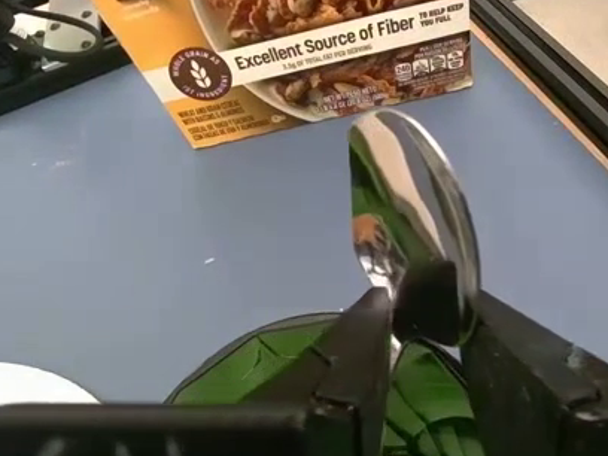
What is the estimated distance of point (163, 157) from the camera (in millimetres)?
353

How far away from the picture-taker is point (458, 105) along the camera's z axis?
11.62 inches

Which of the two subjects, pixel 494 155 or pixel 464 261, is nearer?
pixel 464 261

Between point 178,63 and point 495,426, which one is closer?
point 495,426

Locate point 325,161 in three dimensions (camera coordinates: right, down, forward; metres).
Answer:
(0.015, -0.042, 0.302)

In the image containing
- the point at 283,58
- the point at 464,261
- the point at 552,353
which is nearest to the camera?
the point at 552,353

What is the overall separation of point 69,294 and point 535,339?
29.2cm

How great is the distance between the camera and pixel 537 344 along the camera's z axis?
6.9 centimetres

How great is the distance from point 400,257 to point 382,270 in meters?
0.01

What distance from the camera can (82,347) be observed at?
279 millimetres

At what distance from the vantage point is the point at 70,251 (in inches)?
12.81

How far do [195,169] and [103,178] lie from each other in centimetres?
7.2

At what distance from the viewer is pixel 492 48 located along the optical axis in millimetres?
314

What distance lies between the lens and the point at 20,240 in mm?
346

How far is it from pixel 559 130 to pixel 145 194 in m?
0.27

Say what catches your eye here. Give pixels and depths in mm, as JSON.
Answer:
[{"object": "spoon", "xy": [413, 237], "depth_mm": 97}]

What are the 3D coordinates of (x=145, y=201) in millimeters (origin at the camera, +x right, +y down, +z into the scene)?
(-102, -17, 331)

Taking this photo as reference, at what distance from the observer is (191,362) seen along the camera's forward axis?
25.2 centimetres
